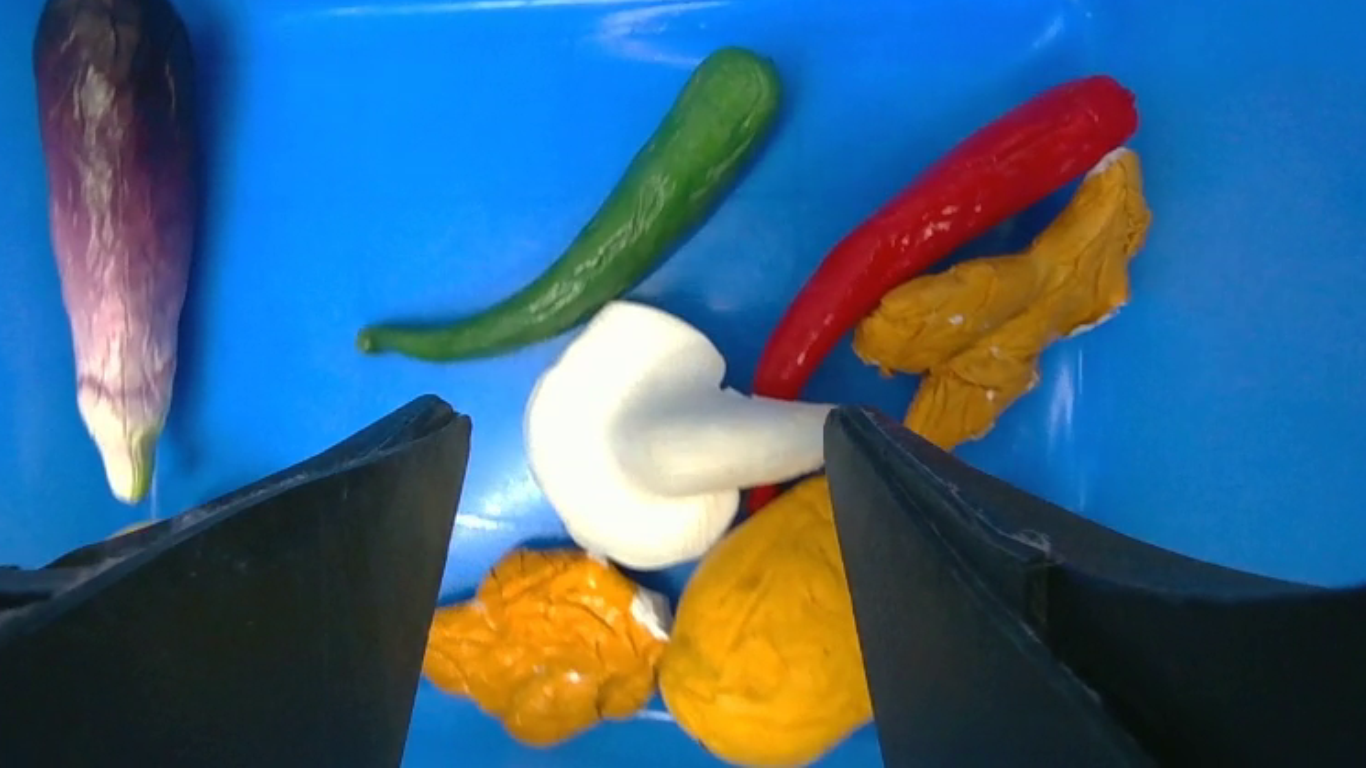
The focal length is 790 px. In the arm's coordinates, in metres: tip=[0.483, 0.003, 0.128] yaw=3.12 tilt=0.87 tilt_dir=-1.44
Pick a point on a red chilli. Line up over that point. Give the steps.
Red chilli: pixel (950, 204)
Spot straight below the gripper: (696, 381)
Gap right in the picture: about 0.071 m
Gap up in the picture: about 0.052 m
Picture right, in the arm's axes = (cos(yaw), sin(yaw)) = (cos(3.12), sin(3.12)) = (-1.000, 0.022)
Picture up, in the arm's axes = (-sin(yaw), cos(yaw)) = (-0.022, -1.000)
Move = gap right * picture right + gap up * picture up = 0.071 * (-1.000, 0.022) + 0.052 * (-0.022, -1.000) = (-0.072, -0.050) m
Goal = tip + move = (0.483, 0.003) + (-0.072, -0.050) = (0.411, -0.047) m
Length of the move = sqrt((-0.072)^2 + (-0.050)^2) = 0.088 m
Lined up already (within 0.02 m)? 0.088 >= 0.02, so no
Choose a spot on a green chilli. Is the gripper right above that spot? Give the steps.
Green chilli: pixel (616, 239)
Spot straight below the gripper: (696, 381)
Gap right in the picture: about -0.023 m
Gap up in the picture: about 0.043 m
Picture right, in the arm's axes = (cos(yaw), sin(yaw)) = (cos(3.12), sin(3.12)) = (-1.000, 0.022)
Picture up, in the arm's axes = (-sin(yaw), cos(yaw)) = (-0.022, -1.000)
Move = gap right * picture right + gap up * picture up = -0.023 * (-1.000, 0.022) + 0.043 * (-0.022, -1.000) = (0.022, -0.044) m
Goal = tip + move = (0.483, 0.003) + (0.022, -0.044) = (0.505, -0.041) m
Length of the move = sqrt(0.022^2 + (-0.044)^2) = 0.049 m
Lined up (within 0.02 m)? 0.049 >= 0.02, so no
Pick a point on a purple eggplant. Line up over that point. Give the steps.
Purple eggplant: pixel (114, 202)
Spot straight below the gripper: (696, 381)
Gap right in the picture: about -0.183 m
Gap up in the picture: about 0.053 m
Picture right, in the arm's axes = (cos(yaw), sin(yaw)) = (cos(3.12), sin(3.12)) = (-1.000, 0.022)
Picture up, in the arm's axes = (-sin(yaw), cos(yaw)) = (-0.022, -1.000)
Move = gap right * picture right + gap up * picture up = -0.183 * (-1.000, 0.022) + 0.053 * (-0.022, -1.000) = (0.182, -0.057) m
Goal = tip + move = (0.483, 0.003) + (0.182, -0.057) = (0.665, -0.054) m
Length of the move = sqrt(0.182^2 + (-0.057)^2) = 0.191 m
Lined up already (within 0.02 m)? 0.191 >= 0.02, so no
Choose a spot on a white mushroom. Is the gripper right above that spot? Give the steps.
White mushroom: pixel (629, 427)
Spot straight below the gripper: (696, 381)
Gap right in the picture: about -0.019 m
Gap up in the picture: about -0.013 m
Picture right, in the arm's axes = (cos(yaw), sin(yaw)) = (cos(3.12), sin(3.12)) = (-1.000, 0.022)
Picture up, in the arm's axes = (-sin(yaw), cos(yaw)) = (-0.022, -1.000)
Move = gap right * picture right + gap up * picture up = -0.019 * (-1.000, 0.022) + (-0.013) * (-0.022, -1.000) = (0.019, 0.013) m
Goal = tip + move = (0.483, 0.003) + (0.019, 0.013) = (0.502, 0.016) m
Length of the move = sqrt(0.019^2 + 0.013^2) = 0.023 m
Lined up (within 0.02 m)? 0.023 >= 0.02, so no
